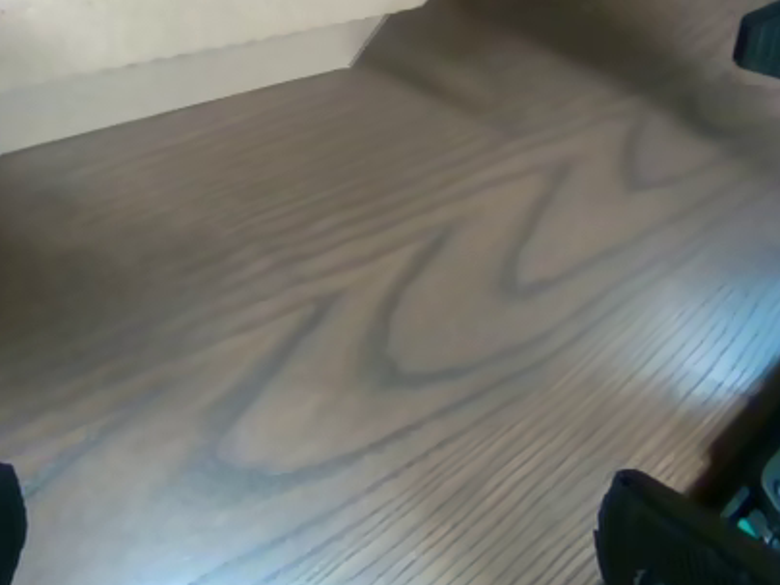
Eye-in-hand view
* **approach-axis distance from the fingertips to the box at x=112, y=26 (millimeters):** 150
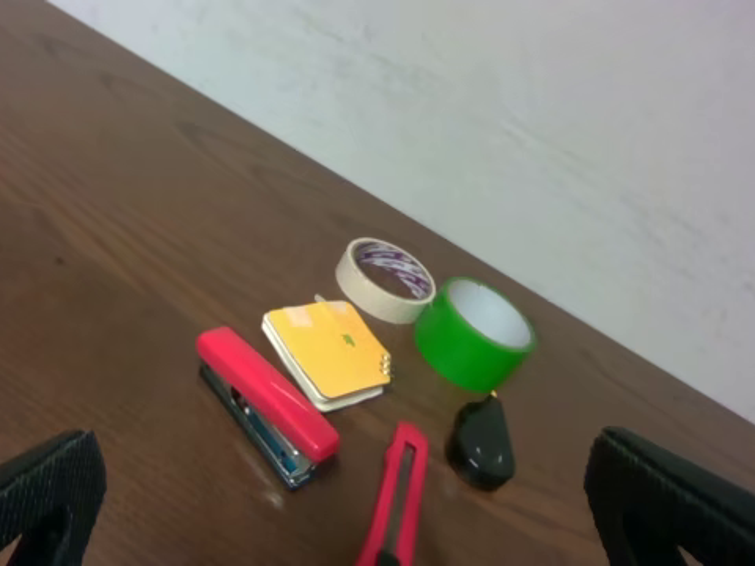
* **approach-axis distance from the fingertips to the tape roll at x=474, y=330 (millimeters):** 263
